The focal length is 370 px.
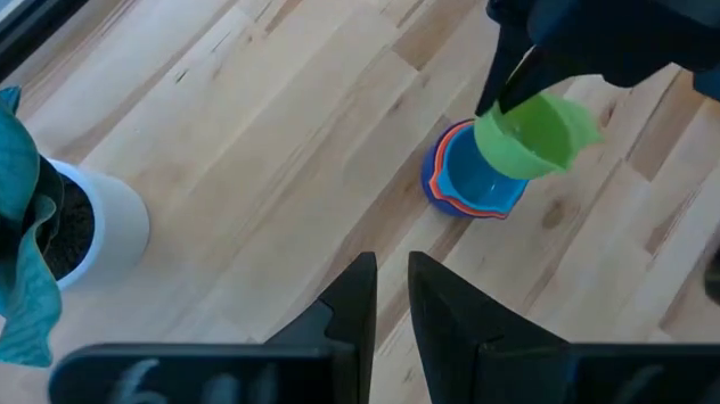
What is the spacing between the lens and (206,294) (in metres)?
0.326

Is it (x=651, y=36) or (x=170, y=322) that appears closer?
(x=651, y=36)

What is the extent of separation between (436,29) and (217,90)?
0.753 ft

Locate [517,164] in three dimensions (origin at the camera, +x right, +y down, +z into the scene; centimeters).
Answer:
(9.9, -2.4, 23.2)

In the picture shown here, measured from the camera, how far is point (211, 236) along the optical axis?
33.2cm

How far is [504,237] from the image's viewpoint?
369mm

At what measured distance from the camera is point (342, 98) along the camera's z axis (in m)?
0.361

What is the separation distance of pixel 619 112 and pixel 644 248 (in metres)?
0.151

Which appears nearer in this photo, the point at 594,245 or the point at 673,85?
the point at 594,245

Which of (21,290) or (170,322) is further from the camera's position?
(170,322)

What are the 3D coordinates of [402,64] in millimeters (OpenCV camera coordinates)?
(43, -139, 373)

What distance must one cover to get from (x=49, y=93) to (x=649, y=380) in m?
0.435

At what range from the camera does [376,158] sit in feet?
1.180

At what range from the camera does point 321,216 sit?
347 mm

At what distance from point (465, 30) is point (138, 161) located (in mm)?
346

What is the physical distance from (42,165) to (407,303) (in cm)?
28.7

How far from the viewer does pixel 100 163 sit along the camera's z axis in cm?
32.6

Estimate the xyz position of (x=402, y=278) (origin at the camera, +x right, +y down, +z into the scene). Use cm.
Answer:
(4.1, 7.3, 35.1)

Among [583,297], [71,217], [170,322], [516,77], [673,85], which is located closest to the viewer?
[516,77]

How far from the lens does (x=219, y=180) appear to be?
0.338m

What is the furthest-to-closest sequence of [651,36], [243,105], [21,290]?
[243,105] > [21,290] > [651,36]

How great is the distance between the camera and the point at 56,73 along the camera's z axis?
32.8 centimetres

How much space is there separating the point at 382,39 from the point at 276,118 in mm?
135
